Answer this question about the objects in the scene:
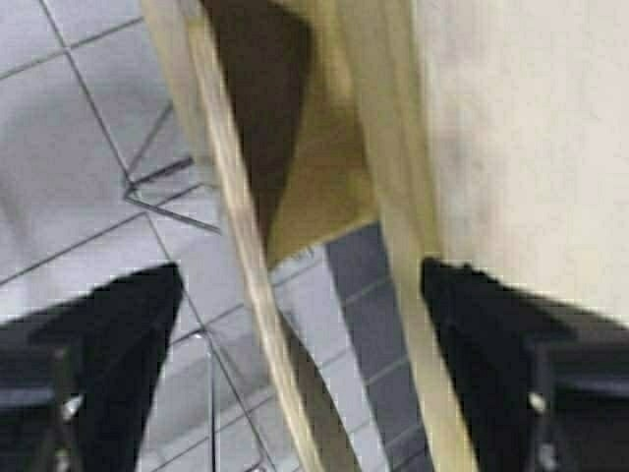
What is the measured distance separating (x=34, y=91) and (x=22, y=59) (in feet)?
0.146

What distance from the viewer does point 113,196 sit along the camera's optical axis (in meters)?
1.004

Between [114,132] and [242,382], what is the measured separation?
1.871 feet

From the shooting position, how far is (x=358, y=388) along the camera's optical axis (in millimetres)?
1470

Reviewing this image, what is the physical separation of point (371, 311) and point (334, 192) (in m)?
0.663

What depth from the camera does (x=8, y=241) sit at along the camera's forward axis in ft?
3.145

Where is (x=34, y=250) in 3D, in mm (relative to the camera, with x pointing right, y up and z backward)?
(-423, 7, -985)

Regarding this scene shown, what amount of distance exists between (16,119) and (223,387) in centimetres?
64.2

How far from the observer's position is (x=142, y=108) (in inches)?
37.81

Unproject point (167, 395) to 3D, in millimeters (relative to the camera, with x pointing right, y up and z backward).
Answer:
(-280, -267, -1234)

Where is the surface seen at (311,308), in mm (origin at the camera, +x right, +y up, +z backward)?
(-9, -105, -1280)

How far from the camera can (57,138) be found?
92.4cm

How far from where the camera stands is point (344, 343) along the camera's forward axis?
1.377 m

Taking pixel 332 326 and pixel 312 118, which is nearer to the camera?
pixel 312 118

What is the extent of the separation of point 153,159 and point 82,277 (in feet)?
0.735

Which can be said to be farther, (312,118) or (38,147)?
(38,147)

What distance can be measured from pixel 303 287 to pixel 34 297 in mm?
473

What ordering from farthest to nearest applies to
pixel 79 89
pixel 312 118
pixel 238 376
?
pixel 238 376 → pixel 79 89 → pixel 312 118

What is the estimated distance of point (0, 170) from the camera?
0.908m

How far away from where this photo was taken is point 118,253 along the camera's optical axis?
105.4cm

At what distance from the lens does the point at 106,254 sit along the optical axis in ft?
3.428

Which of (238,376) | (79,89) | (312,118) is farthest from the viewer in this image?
(238,376)

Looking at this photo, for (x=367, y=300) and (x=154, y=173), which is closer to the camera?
(x=154, y=173)
